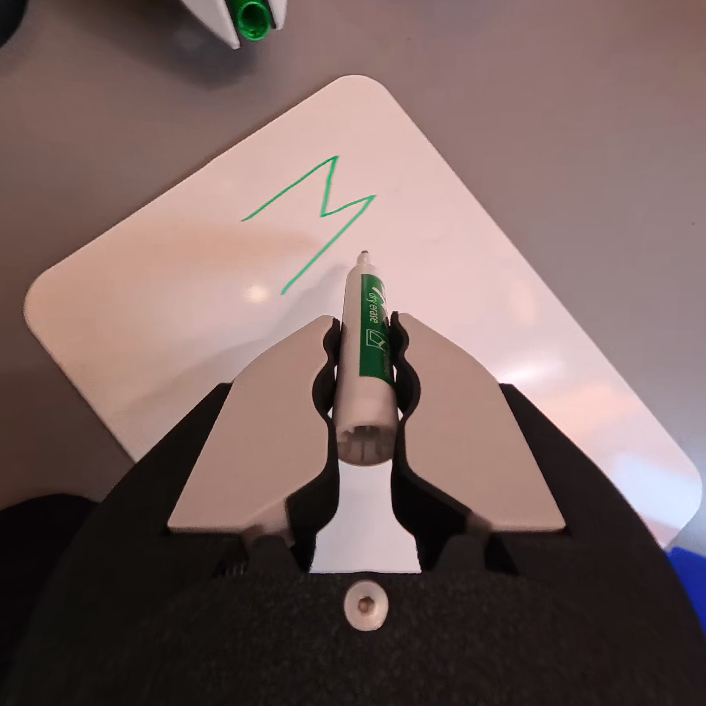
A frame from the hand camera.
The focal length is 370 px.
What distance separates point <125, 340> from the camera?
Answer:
7.7 in
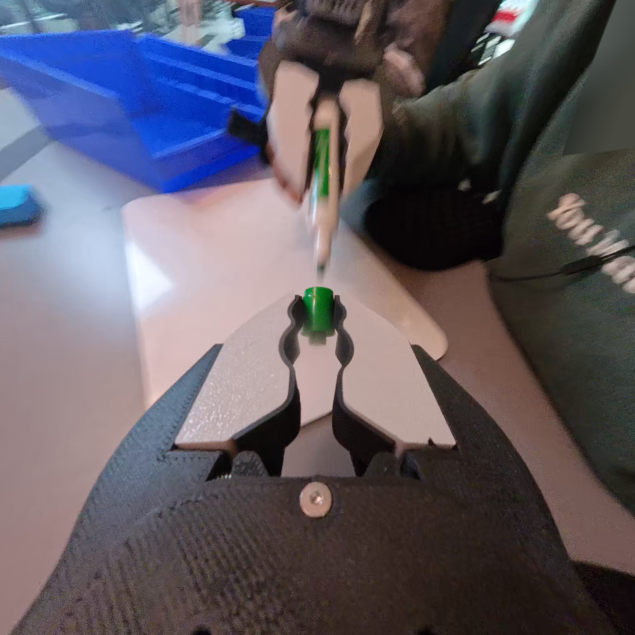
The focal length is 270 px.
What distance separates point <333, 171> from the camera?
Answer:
6.1 in
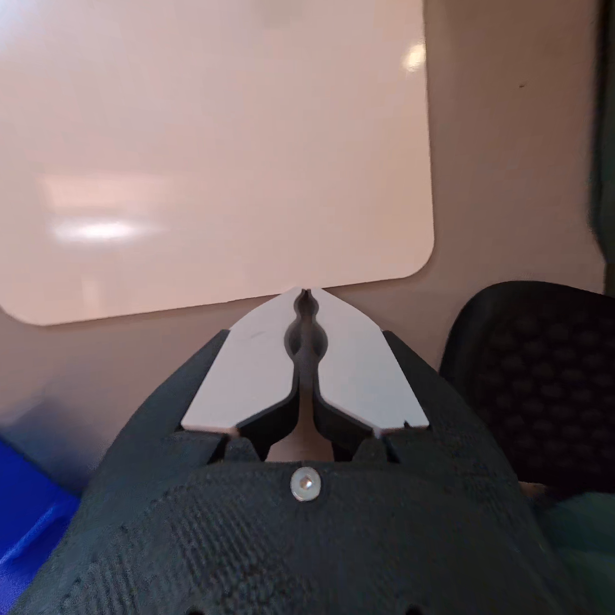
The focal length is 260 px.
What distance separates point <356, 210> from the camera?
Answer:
5.8 in
